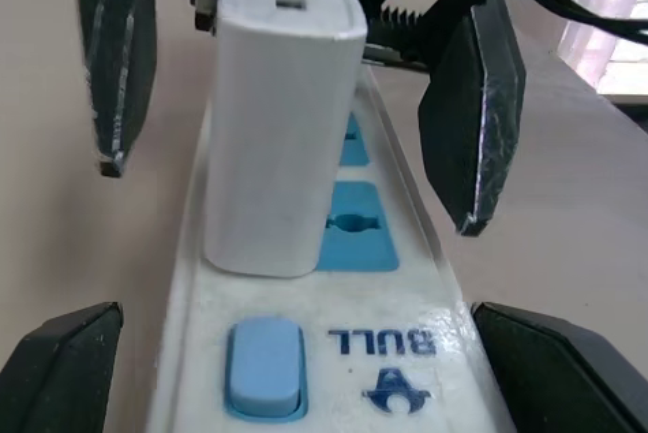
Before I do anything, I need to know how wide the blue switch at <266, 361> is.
1.3 centimetres
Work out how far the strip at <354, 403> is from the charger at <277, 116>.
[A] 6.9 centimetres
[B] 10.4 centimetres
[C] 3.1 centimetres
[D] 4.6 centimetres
D
